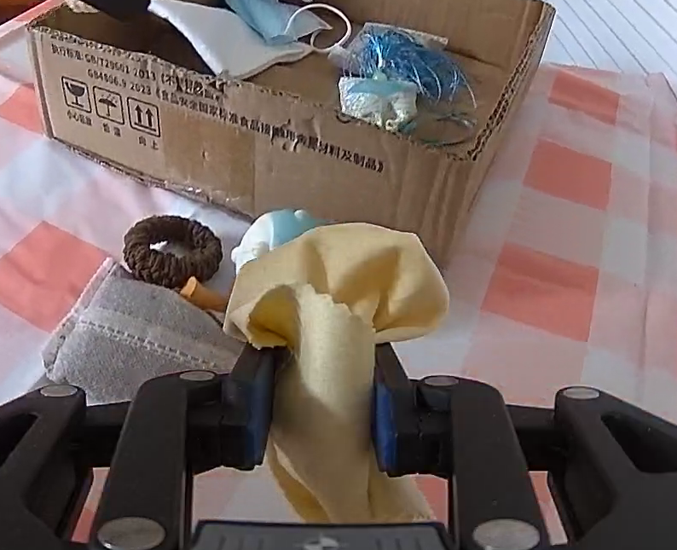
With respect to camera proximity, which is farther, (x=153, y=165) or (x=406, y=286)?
(x=153, y=165)

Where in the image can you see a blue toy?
(279, 229)

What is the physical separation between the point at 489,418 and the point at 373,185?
0.187 m

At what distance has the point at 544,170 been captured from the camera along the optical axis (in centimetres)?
37.9

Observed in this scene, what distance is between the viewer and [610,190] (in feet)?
1.223

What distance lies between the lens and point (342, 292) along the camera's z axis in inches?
5.65

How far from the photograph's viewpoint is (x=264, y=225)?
0.261 meters

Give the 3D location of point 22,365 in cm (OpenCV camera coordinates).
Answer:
(-13.3, 4.1, 24.5)

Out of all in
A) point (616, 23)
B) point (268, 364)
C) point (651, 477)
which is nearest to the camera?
point (651, 477)

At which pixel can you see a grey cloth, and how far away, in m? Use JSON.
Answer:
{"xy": [138, 332], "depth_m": 0.245}

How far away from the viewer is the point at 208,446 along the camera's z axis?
9.9 centimetres

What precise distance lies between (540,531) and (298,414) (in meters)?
0.070

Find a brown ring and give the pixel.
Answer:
[172, 251]

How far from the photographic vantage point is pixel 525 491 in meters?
0.072

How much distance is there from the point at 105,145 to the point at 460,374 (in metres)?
0.219

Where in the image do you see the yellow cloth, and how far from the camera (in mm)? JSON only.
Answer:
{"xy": [343, 302], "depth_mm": 143}

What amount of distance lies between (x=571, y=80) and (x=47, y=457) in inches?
19.10

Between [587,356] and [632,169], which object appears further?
[632,169]

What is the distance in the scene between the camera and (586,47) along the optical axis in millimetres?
677

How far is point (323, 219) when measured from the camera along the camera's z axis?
0.270 metres

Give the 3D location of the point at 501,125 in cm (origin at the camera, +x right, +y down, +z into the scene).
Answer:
(7.7, -6.9, 28.8)
